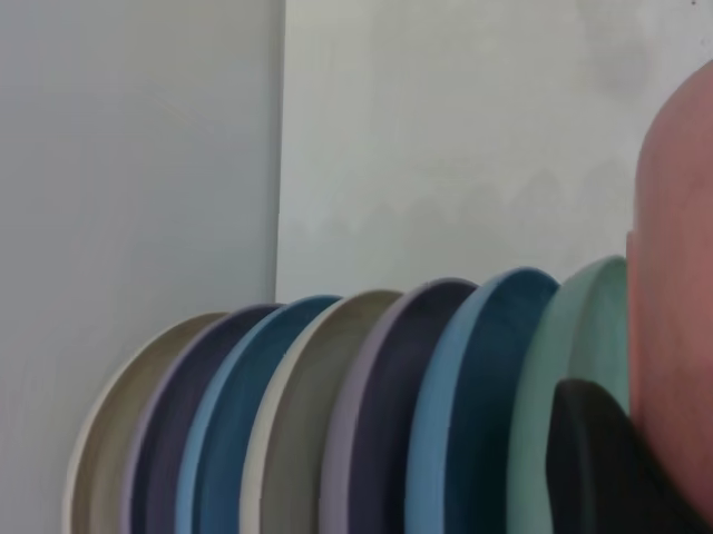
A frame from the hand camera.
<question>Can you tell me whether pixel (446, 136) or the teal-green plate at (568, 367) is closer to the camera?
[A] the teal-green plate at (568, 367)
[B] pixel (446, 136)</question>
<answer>[A]</answer>
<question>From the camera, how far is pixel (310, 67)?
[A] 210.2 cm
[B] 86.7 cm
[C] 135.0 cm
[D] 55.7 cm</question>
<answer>[D]</answer>
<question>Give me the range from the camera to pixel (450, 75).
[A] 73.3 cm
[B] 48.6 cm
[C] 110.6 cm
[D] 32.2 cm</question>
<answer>[B]</answer>
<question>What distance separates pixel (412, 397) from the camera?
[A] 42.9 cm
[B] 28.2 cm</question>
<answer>[B]</answer>
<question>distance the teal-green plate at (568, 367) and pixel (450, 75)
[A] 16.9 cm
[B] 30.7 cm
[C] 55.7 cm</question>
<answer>[B]</answer>
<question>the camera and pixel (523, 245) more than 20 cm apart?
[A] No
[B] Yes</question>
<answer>[B]</answer>
